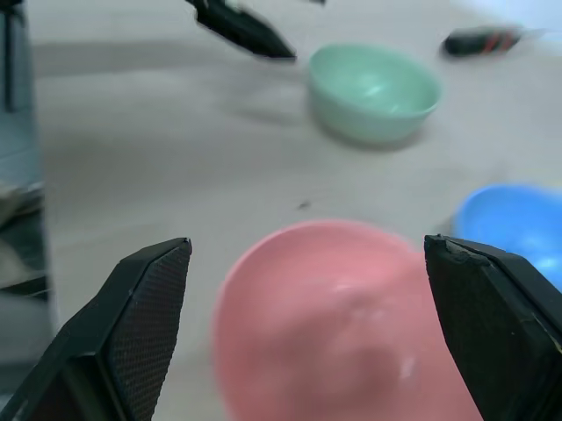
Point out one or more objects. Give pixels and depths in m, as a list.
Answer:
- pink bowl (342, 324): 0.208 m

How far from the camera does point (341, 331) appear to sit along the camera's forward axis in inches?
8.12

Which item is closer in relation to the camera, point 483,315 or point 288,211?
point 483,315

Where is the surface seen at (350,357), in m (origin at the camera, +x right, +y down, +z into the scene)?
(0.043, 0.085, 0.199)

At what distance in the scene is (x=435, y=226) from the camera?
28.5cm

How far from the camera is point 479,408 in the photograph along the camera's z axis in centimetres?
7.6

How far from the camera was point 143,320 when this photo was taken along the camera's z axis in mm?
68

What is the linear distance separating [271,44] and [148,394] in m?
0.290

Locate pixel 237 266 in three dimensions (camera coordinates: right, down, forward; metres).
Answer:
(-0.021, 0.030, 0.184)

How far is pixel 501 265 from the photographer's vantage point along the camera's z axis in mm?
71

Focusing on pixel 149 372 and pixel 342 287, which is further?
pixel 342 287

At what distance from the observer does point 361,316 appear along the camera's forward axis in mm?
210

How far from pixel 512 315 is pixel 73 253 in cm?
25.1

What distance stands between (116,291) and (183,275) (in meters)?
0.029

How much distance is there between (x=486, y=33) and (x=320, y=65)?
31.4 cm

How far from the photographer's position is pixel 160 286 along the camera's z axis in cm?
7.7

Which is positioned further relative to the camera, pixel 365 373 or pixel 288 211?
pixel 288 211

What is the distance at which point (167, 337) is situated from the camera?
0.082 m
